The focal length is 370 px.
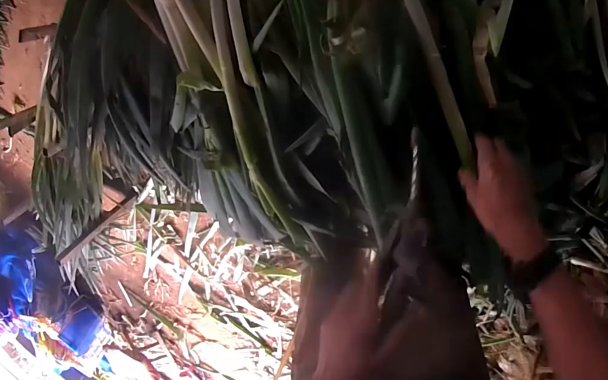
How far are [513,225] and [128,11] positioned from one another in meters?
0.692

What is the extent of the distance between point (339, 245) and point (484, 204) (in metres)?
0.399

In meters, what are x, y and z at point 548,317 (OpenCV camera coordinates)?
(0.254, 0.145, 0.315)

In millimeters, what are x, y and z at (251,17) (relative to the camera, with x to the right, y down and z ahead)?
(-86, -257, 509)

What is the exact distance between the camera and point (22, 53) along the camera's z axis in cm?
123.8

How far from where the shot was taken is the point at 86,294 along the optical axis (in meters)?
1.722

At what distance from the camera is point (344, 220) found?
28.45 inches

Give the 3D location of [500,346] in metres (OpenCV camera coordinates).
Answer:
(0.733, 0.628, 1.190)

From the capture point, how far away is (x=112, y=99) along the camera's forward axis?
24.91 inches

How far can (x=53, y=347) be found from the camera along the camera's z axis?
1712 mm

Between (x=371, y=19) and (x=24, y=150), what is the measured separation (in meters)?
1.856

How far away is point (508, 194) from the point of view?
1.313ft

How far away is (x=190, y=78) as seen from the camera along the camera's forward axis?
1.860ft

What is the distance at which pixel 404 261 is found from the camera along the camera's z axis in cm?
37.4

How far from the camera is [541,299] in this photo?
1.084 feet
